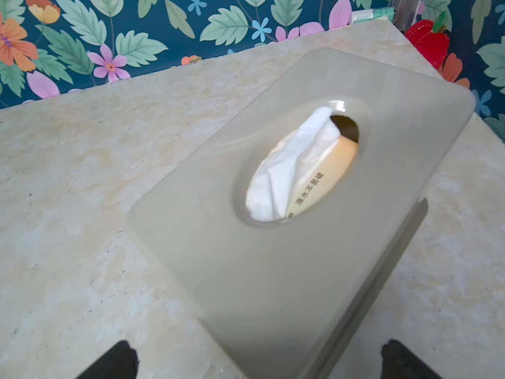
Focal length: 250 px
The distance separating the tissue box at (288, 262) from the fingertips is 3.9 centimetres.
